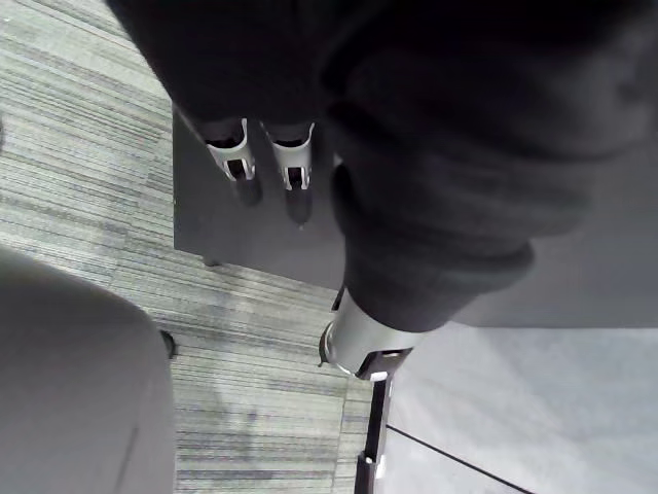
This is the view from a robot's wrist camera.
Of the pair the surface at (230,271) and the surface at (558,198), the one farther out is the surface at (230,271).
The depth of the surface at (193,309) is 56.2 cm.
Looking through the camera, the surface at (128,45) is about 55.1 cm away.
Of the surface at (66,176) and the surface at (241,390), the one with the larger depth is the surface at (241,390).
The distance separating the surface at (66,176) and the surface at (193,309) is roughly 28.9 cm.
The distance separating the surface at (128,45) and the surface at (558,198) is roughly 74.3 cm.
